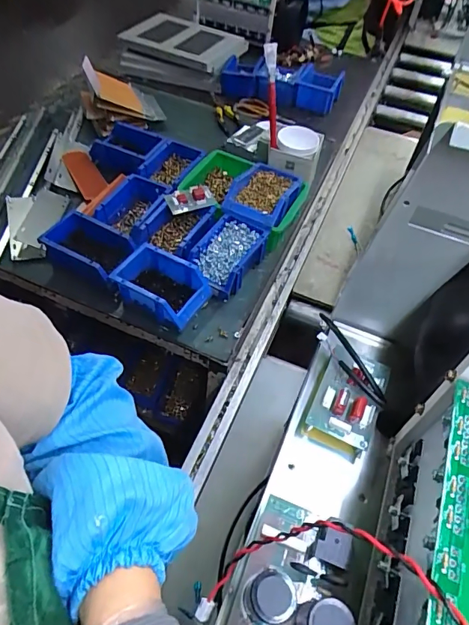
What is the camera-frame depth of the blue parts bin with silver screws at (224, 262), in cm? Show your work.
Edge pixels: (264, 229), (213, 294)
True size across the line of sight ≈ 16.3 cm
Size in pixels = √((264 − 213)² + (294 − 229)²) = 83 px
Focal length ≈ 440 px
Distance = focal length × true size / size in pixels = 440 × 16.3 / 83 = 86.4 cm
